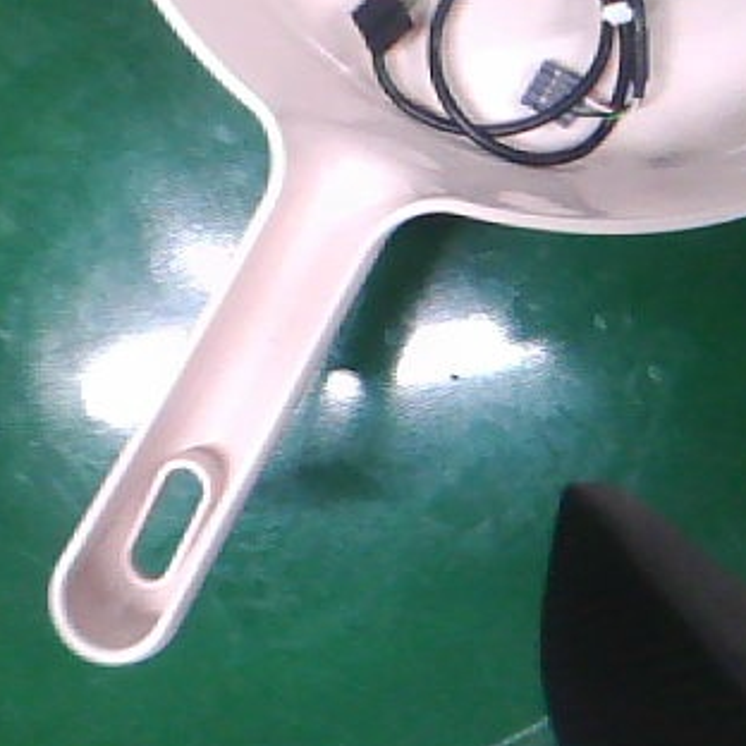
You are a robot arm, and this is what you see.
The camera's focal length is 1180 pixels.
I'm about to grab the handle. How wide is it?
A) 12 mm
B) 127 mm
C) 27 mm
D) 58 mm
C
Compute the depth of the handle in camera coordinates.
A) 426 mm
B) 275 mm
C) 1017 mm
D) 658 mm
B
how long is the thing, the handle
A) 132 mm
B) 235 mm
A
